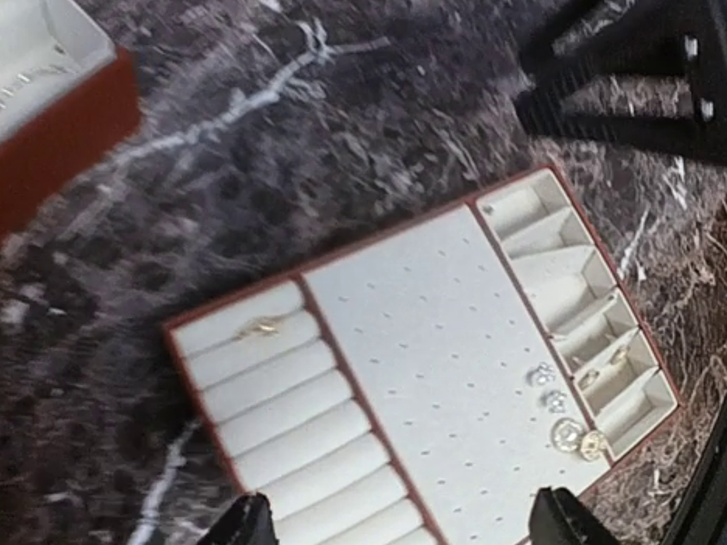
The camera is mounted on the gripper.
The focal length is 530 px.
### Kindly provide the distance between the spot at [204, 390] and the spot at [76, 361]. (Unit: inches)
2.5in

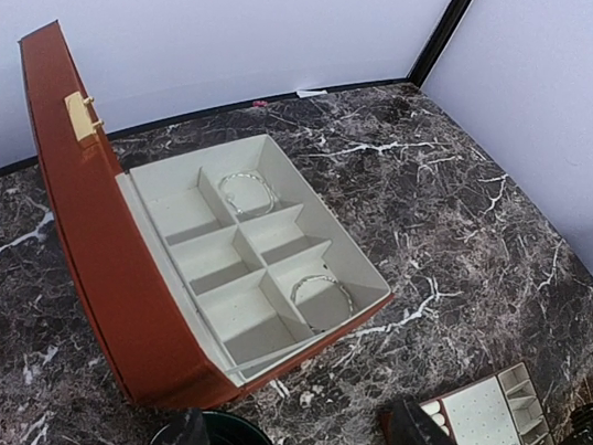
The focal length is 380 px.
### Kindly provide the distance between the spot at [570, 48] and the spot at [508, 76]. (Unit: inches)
6.2in

